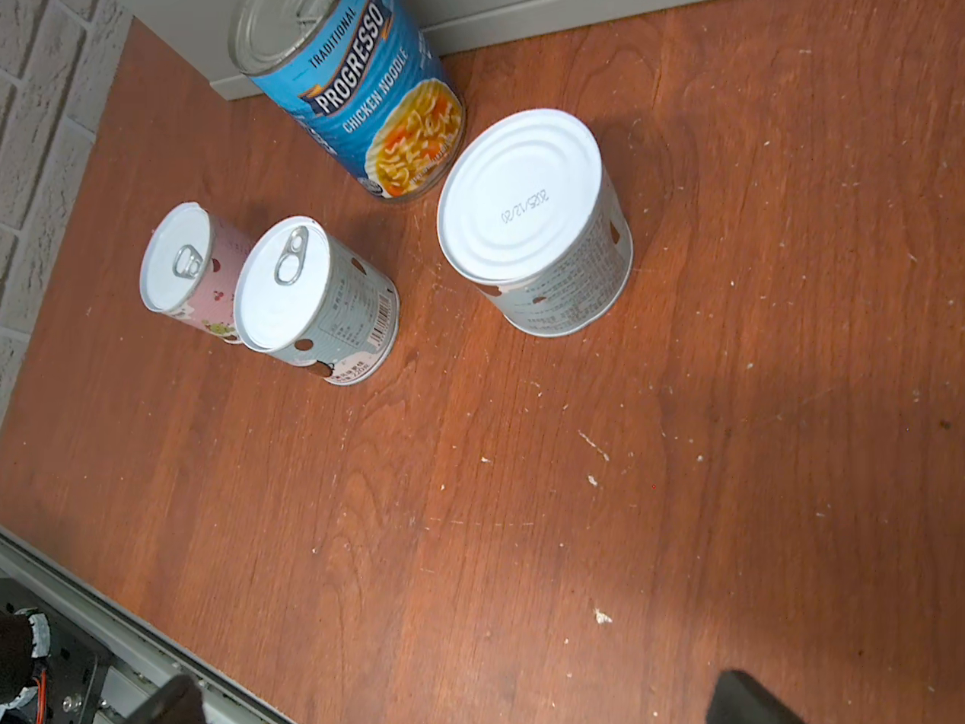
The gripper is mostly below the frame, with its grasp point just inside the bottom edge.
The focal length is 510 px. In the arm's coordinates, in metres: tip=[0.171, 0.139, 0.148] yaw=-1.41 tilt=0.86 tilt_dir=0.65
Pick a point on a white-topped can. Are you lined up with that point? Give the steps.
White-topped can: pixel (199, 250)
Spot straight below the gripper: (618, 618)
Error right in the picture: about -0.240 m
Error up in the picture: about 0.209 m
Picture right, in the arm's axes = (cos(yaw), sin(yaw)) = (cos(-1.41), sin(-1.41)) = (0.160, -0.987)
Picture up, in the arm's axes = (-sin(yaw), cos(yaw)) = (0.987, 0.160)
Move = error right * picture right + error up * picture up = -0.240 * (0.160, -0.987) + 0.209 * (0.987, 0.160) = (0.168, 0.270) m
Target = tip + move = (0.171, 0.139) + (0.168, 0.270) = (0.339, 0.409) m
Distance to move = sqrt(0.168^2 + 0.270^2) = 0.318 m
Lined up (within 0.02 m)? 0.318 >= 0.02, so no
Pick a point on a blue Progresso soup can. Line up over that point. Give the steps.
Blue Progresso soup can: pixel (330, 47)
Spot straight below the gripper: (618, 618)
Error right in the picture: about -0.090 m
Error up in the picture: about 0.243 m
Picture right, in the arm's axes = (cos(yaw), sin(yaw)) = (cos(-1.41), sin(-1.41)) = (0.160, -0.987)
Picture up, in the arm's axes = (-sin(yaw), cos(yaw)) = (0.987, 0.160)
Move = error right * picture right + error up * picture up = -0.090 * (0.160, -0.987) + 0.243 * (0.987, 0.160) = (0.225, 0.128) m
Target = tip + move = (0.171, 0.139) + (0.225, 0.128) = (0.396, 0.267) m
Distance to move = sqrt(0.225^2 + 0.128^2) = 0.259 m
Already lined up (within 0.02 m)? 0.259 >= 0.02, so no
